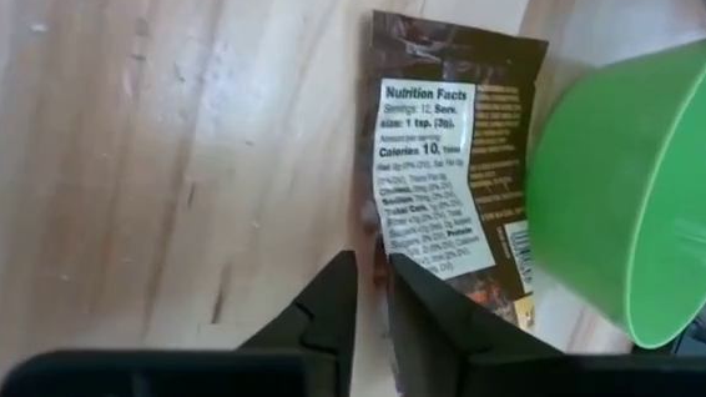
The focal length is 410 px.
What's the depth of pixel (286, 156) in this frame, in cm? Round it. 10 cm
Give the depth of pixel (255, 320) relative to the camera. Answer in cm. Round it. 11 cm
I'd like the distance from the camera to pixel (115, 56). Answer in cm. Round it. 8 cm
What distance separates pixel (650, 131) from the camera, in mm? 120 mm
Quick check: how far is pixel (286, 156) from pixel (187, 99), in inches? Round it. 1 in
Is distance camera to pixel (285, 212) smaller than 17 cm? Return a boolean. true
